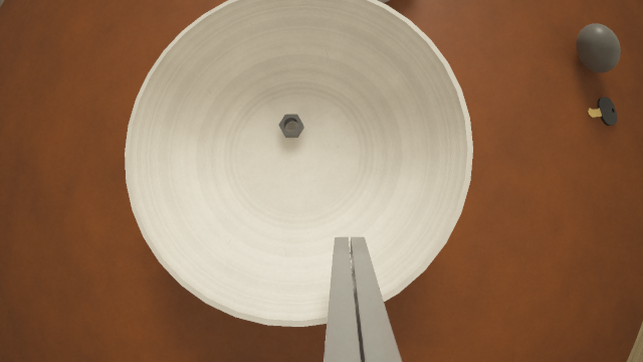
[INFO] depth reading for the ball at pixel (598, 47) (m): 0.155
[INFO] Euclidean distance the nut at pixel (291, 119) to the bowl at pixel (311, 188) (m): 0.043
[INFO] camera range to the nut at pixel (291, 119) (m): 0.181
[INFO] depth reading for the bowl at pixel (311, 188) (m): 0.180
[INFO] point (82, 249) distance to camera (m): 0.186
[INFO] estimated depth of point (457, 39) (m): 0.193
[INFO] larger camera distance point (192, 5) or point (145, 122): point (192, 5)
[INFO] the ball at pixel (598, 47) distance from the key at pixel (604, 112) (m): 0.057
